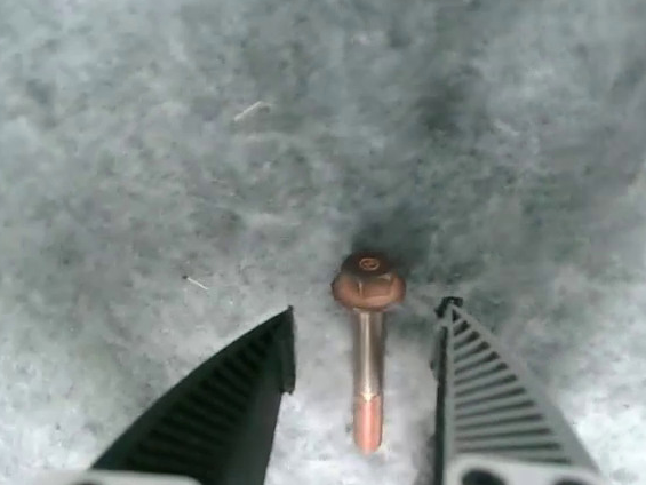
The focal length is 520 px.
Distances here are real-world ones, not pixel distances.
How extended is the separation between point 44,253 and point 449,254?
11.6 cm

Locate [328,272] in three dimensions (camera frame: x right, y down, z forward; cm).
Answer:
(0.2, 0.9, 14.9)

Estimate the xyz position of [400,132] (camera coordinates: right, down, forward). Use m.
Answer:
(0.020, -0.028, 0.132)

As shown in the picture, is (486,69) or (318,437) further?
(318,437)

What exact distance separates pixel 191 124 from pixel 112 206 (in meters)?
0.033

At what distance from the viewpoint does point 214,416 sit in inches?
3.65

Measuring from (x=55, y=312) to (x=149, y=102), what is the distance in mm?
74

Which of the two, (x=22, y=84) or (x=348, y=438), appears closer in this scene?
(x=22, y=84)

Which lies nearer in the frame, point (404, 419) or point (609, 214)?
point (609, 214)

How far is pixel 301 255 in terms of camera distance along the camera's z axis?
14.7 centimetres

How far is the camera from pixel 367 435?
0.169 m

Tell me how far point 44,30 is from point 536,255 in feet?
0.458

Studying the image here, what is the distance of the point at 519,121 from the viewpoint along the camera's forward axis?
0.131 metres

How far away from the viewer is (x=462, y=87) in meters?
0.127

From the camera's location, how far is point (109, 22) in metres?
0.122

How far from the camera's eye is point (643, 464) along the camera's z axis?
18.2cm

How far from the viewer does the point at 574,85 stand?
0.417 feet

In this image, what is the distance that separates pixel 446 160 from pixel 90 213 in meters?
0.097

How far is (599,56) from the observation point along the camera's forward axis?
4.90 inches

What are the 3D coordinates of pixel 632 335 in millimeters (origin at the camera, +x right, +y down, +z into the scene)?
(94, 28, 158)

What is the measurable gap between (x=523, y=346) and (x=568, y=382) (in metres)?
0.022
